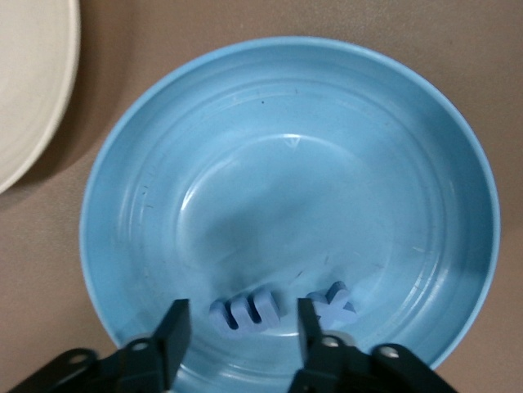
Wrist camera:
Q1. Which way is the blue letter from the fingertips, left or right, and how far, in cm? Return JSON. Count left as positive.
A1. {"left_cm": -0.3}

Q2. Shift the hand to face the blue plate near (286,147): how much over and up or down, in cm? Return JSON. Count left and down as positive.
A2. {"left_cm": -2.2, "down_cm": -8.5}

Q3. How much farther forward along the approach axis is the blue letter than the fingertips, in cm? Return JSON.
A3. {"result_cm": 1.0}

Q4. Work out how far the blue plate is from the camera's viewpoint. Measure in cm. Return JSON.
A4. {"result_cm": 15.9}

